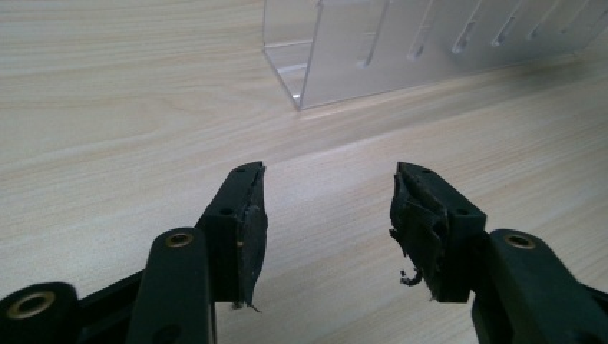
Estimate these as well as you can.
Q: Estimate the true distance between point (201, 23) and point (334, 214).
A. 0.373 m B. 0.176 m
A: B.
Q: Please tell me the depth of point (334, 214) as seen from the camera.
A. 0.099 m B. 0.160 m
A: B.
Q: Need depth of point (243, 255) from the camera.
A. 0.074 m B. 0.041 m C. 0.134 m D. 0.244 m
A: A.
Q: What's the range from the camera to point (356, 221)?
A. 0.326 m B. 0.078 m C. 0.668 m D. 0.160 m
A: D.
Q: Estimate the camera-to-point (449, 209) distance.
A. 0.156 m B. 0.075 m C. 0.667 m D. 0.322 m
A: B.
